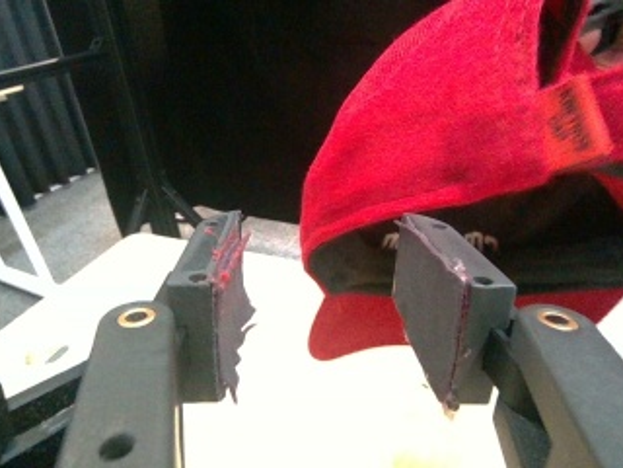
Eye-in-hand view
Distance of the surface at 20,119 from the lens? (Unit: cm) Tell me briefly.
The distance from the camera to the surface at 20,119 is 204.8 cm.
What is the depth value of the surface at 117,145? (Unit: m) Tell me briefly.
The surface at 117,145 sits 1.456 m from the camera.
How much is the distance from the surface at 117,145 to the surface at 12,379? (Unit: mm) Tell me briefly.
Taking depth into account, the surface at 117,145 and the surface at 12,379 are 1194 mm apart.
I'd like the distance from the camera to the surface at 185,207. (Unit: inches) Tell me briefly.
The estimated depth of the surface at 185,207 from the camera is 62.5 in.
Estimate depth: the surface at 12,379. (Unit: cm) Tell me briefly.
Relative to the camera, the surface at 12,379 sits at a depth of 42.3 cm.
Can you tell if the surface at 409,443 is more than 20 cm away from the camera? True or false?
True
